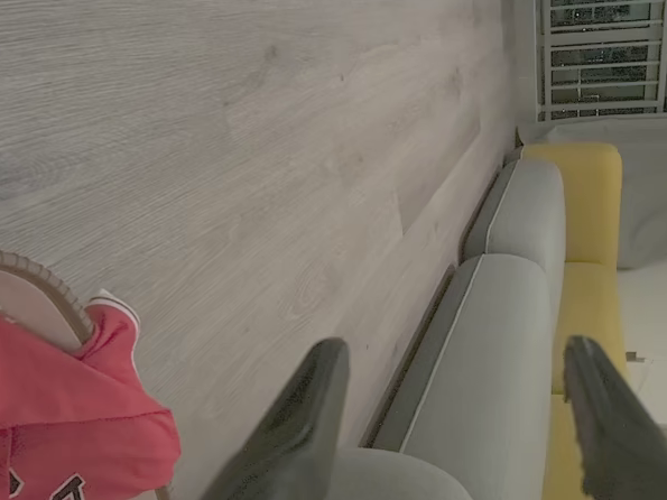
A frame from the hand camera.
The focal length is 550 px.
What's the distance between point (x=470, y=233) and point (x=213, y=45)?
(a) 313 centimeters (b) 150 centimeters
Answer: b
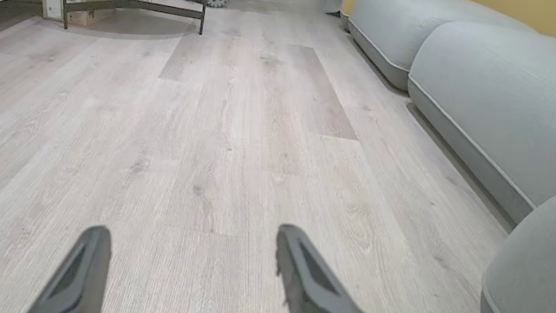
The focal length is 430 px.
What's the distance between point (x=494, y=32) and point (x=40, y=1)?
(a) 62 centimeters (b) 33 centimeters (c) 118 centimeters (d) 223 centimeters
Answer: d
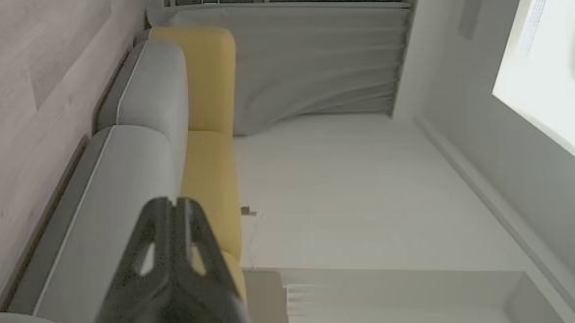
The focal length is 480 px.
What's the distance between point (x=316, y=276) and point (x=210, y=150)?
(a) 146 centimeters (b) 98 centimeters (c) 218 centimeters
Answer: b
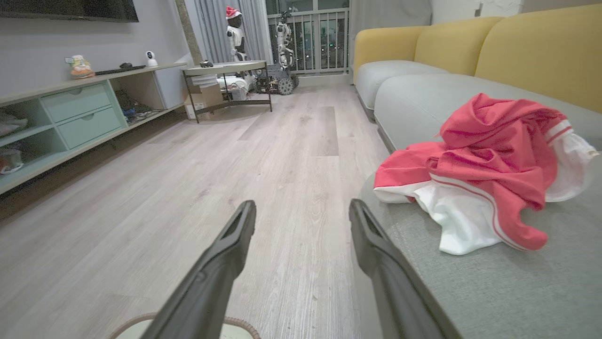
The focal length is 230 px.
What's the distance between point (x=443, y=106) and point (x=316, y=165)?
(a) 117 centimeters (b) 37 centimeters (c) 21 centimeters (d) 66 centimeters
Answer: d
